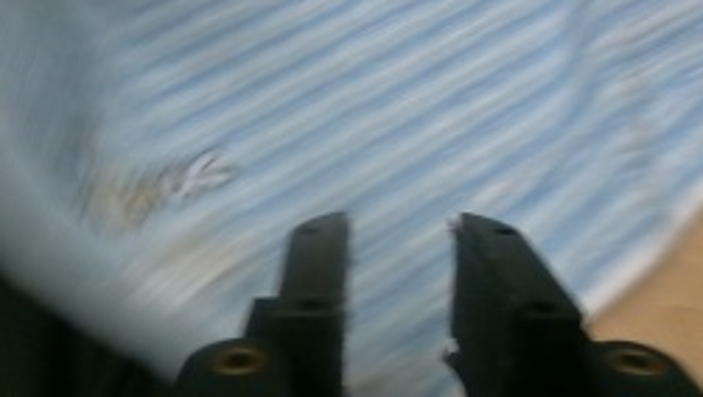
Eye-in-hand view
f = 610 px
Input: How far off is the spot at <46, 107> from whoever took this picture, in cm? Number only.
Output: 26.2
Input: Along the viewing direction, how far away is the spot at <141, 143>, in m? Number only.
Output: 0.253
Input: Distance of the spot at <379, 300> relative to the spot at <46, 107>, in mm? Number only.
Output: 168
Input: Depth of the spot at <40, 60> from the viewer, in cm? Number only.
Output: 27.6
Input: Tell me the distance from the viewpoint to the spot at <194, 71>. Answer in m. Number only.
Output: 0.278
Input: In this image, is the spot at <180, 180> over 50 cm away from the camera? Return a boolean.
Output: False
